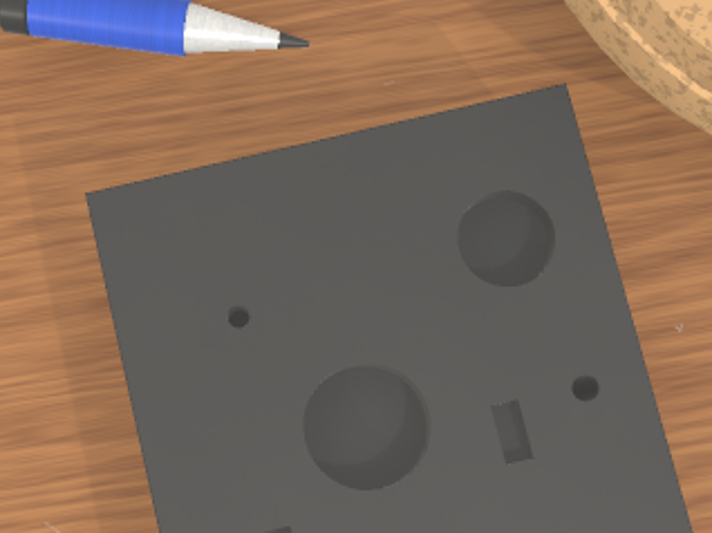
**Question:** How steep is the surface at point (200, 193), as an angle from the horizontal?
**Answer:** Approximately 0 deg

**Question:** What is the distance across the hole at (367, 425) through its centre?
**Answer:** Approximately 3.0 cm

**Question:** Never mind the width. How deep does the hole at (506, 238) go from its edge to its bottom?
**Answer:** Approximately 0.8 cm

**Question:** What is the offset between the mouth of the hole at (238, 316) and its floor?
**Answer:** Approximately 0.8 cm

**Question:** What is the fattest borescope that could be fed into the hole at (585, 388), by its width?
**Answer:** Approximately 0.6 cm

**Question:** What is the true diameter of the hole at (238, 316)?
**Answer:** Approximately 0.5 cm

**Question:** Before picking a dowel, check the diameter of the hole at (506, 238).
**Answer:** Approximately 2.3 cm

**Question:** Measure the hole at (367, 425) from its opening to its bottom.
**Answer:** Approximately 0.8 cm

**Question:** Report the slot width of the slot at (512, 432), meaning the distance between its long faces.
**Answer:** Approximately 0.7 cm

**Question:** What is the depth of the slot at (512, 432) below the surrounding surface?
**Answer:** Approximately 0.4 cm

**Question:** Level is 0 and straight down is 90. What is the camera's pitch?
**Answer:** Approximately 78 deg

